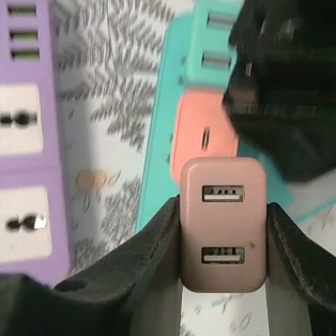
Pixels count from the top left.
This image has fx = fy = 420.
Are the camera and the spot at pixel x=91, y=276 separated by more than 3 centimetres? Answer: yes
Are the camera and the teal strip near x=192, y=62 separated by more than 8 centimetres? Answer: yes
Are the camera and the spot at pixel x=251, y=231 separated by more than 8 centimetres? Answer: yes
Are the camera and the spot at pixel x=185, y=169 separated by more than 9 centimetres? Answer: yes
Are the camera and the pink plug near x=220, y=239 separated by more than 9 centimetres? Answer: yes
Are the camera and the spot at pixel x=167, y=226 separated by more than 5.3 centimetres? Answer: yes
